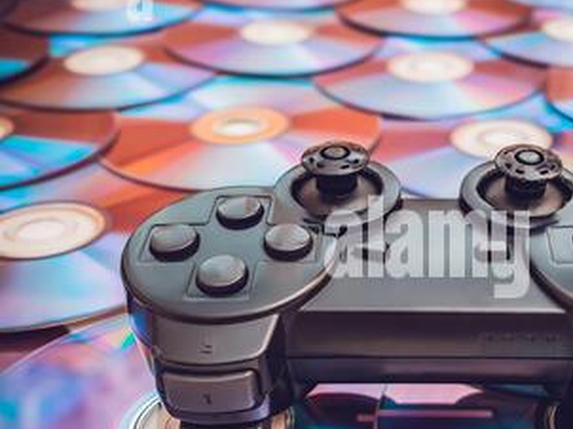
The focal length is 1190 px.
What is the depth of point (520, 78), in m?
0.543
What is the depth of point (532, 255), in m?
0.332
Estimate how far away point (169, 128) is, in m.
0.497
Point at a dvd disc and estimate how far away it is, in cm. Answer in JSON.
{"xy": [232, 133], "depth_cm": 49.5}
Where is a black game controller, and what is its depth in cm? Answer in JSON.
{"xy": [429, 297], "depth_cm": 32.5}
